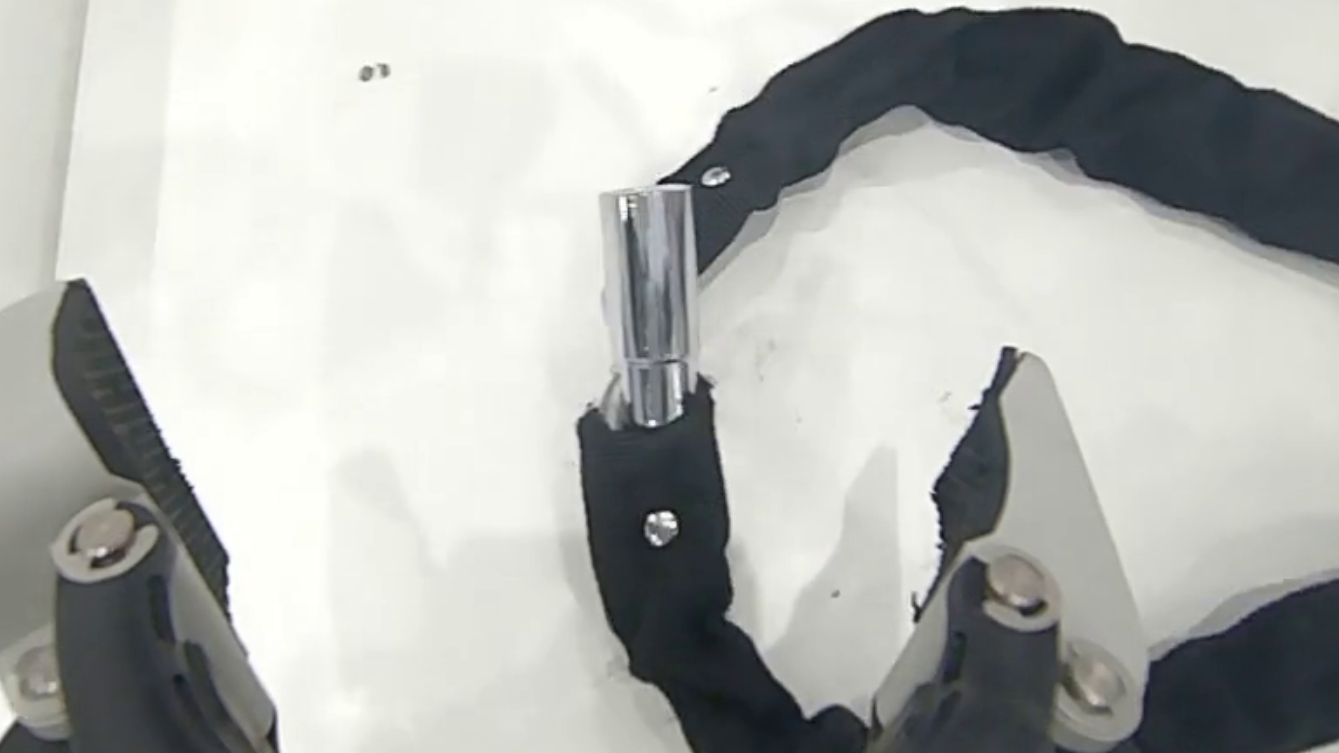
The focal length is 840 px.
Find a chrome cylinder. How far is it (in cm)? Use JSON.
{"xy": [640, 223], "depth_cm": 16.3}
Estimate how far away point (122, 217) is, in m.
0.240
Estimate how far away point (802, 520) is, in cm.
18.0
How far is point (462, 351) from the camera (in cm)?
20.7
